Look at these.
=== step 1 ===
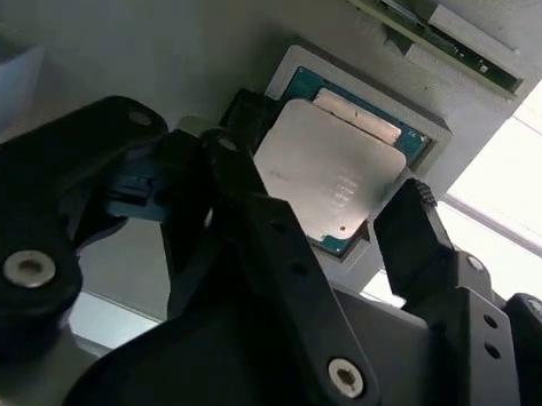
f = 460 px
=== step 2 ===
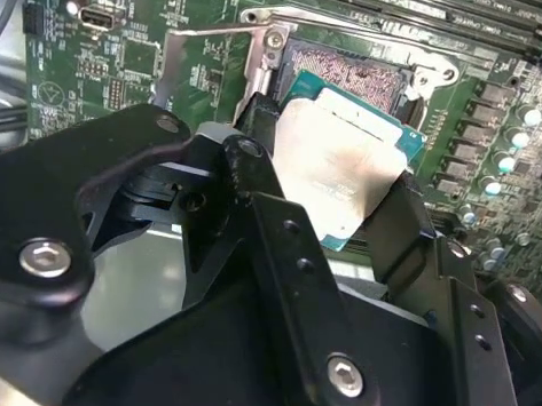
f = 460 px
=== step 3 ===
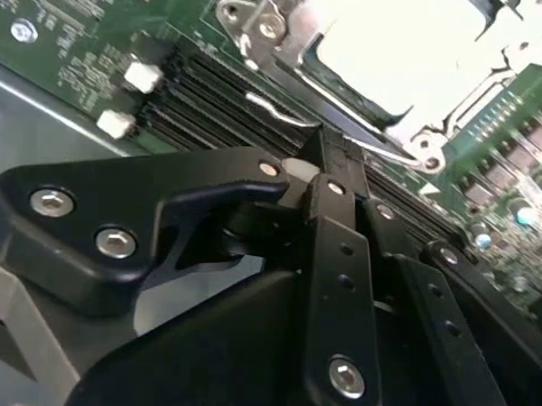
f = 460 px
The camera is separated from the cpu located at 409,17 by 13.8 cm.
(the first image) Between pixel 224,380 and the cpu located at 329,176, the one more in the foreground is pixel 224,380.
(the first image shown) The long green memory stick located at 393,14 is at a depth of 11.2 cm.
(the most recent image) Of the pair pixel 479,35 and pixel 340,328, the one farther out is pixel 479,35.
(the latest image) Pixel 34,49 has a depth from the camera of 15.8 cm.
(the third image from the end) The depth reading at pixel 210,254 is 9.7 cm.
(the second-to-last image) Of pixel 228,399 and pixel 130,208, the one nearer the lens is pixel 228,399.
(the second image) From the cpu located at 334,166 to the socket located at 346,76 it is 7.8 cm.
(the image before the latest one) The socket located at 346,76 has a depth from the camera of 20.5 cm.
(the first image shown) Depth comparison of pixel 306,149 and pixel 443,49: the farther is pixel 306,149.
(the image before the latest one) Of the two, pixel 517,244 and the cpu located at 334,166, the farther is pixel 517,244.
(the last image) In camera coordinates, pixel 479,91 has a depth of 15.3 cm.
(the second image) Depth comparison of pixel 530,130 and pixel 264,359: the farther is pixel 530,130.
